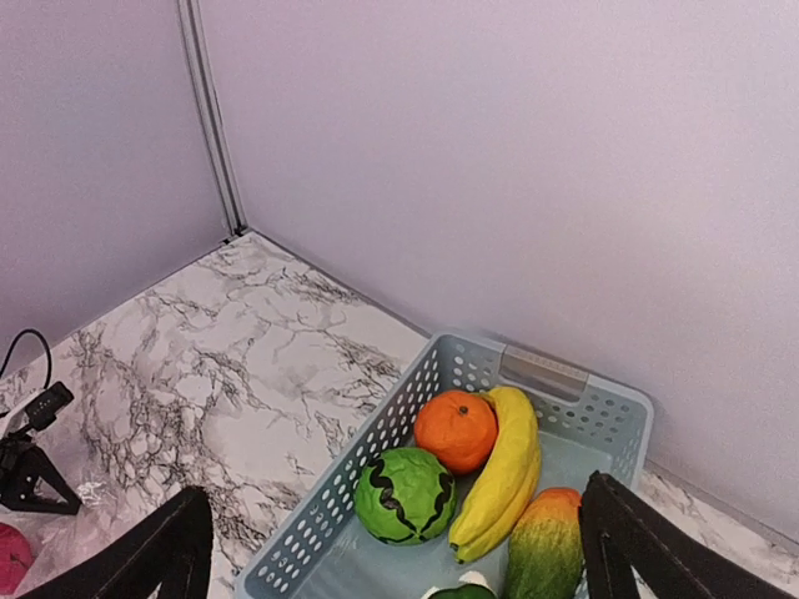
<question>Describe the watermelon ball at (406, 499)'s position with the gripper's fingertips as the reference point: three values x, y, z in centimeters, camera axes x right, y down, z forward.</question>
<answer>(1.1, 9.0, 18.4)</answer>
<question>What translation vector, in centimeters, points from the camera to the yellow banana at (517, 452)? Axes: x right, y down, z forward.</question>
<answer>(9.9, 12.0, 30.8)</answer>
